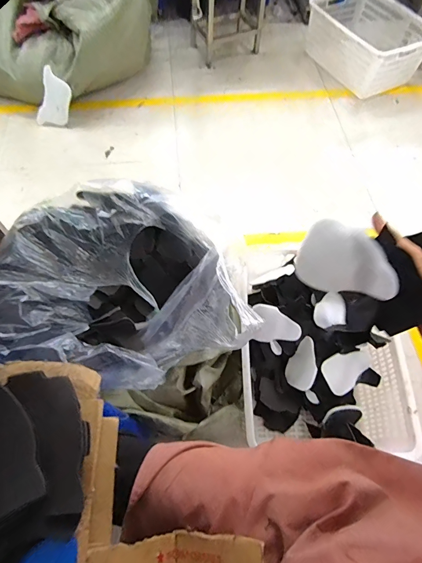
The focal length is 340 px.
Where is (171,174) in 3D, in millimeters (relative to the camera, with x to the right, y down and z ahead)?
(-165, -443, 1430)

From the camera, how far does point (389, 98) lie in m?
1.654

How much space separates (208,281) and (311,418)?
552 millimetres

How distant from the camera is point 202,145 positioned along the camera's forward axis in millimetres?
1475

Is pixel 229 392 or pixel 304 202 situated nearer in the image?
pixel 229 392

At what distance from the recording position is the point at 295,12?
6.664 ft

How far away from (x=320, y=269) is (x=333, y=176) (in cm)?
115.0

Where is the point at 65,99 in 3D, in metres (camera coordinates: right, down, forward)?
(-0.634, -0.793, 1.501)

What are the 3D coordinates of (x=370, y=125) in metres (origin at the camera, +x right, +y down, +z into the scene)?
(0.706, -0.693, 1.525)

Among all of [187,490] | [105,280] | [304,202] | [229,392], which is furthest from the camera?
[304,202]

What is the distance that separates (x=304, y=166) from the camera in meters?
1.501

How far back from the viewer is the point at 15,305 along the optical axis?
0.654 meters

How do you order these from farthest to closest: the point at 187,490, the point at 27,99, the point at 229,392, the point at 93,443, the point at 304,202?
the point at 27,99, the point at 304,202, the point at 229,392, the point at 187,490, the point at 93,443

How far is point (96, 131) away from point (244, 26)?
1.024m

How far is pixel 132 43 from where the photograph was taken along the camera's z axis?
1566 millimetres

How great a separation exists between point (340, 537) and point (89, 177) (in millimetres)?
1420

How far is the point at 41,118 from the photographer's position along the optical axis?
1.538 m

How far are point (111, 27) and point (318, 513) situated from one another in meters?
1.711

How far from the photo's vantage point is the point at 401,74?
70.78 inches

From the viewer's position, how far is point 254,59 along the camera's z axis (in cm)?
184.1

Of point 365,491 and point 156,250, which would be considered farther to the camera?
point 156,250

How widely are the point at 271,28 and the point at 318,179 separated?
109.9cm
